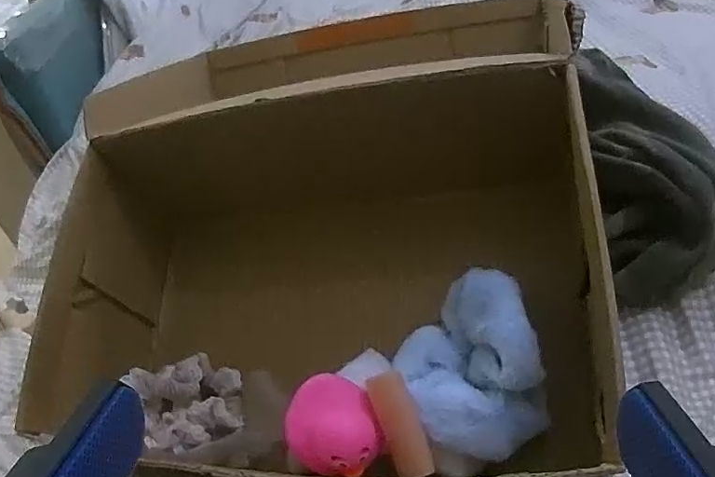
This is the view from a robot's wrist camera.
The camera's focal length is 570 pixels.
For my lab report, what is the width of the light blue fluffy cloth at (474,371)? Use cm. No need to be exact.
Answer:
6 cm wide.
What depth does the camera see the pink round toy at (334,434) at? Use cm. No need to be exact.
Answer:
I'd estimate 23 cm.
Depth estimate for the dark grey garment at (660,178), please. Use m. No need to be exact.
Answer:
0.30 m from the camera.
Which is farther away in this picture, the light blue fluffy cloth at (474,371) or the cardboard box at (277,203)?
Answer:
The cardboard box is farther.
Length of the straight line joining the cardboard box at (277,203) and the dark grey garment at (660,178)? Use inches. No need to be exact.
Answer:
My estimate is 9 in.
